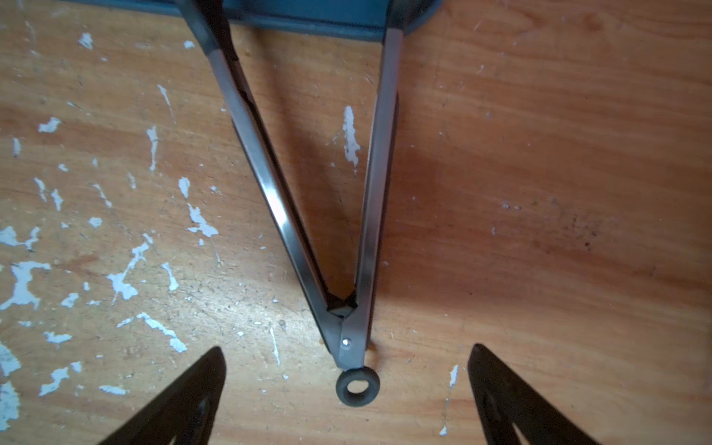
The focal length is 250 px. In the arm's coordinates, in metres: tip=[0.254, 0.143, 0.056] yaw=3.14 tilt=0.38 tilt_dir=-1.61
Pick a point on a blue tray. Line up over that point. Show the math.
Blue tray: pixel (345, 19)
Going straight down, the gripper lands at: (349, 325)
Error right in the image ≈ -0.003 m
Error up in the image ≈ 0.139 m
Image right, in the arm's axes = (cos(yaw), sin(yaw)) = (cos(3.14), sin(3.14)) = (-1.000, 0.002)
Image up, in the arm's axes = (-sin(yaw), cos(yaw)) = (-0.002, -1.000)
Move = error right × image right + error up × image up = -0.003 × (-1.000, 0.002) + 0.139 × (-0.002, -1.000) = (0.003, -0.139) m
Goal = tip + move = (0.254, 0.143) + (0.003, -0.139) = (0.257, 0.004) m
Length of the move = √(0.003² + (-0.139)²) = 0.139 m
Lined up already (within 0.02 m)? 0.139 ≥ 0.02, so no
